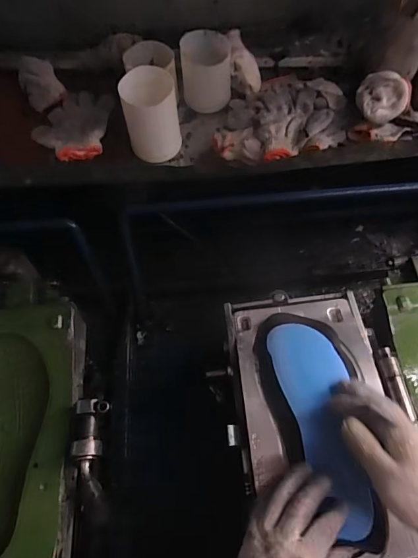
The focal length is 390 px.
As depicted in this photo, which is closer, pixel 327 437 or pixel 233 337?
pixel 327 437

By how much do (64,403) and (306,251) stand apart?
1214 mm

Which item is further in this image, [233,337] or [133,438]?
[133,438]

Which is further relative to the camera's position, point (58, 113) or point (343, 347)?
point (58, 113)

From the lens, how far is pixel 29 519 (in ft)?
1.45

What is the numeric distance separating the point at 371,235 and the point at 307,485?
4.626 feet

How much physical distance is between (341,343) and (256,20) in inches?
29.19

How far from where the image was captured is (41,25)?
0.84 m

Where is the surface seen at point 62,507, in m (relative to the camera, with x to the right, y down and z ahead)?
(-0.166, 0.259, 0.446)

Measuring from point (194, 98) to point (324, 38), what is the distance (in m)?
0.37

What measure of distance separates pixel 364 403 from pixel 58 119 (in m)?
0.65

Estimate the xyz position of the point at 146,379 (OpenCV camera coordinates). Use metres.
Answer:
(-0.113, 0.180, 0.702)

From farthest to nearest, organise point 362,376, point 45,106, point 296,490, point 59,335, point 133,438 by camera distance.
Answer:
point 45,106, point 133,438, point 59,335, point 362,376, point 296,490

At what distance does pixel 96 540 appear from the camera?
1.811 feet

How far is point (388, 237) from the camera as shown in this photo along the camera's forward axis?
167.9 centimetres

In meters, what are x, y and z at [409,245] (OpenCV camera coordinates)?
(0.816, -0.136, 1.601)

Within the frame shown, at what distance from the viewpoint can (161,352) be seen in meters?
0.72

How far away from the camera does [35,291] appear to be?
1.927ft

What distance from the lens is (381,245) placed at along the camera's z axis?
1.60 m

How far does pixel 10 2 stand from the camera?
80.6cm

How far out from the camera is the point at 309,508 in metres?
0.38

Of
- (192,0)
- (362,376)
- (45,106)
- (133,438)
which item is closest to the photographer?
(362,376)

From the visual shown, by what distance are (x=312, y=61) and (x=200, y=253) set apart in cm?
43.9
